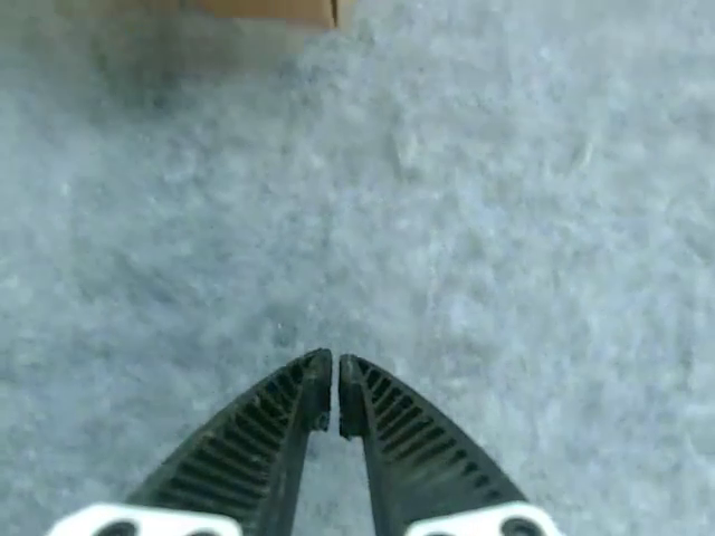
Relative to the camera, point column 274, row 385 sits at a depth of 11.2cm.
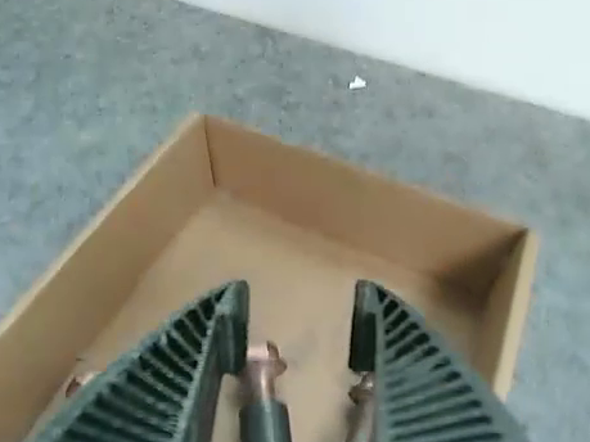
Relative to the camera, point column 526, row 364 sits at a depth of 24.4cm.
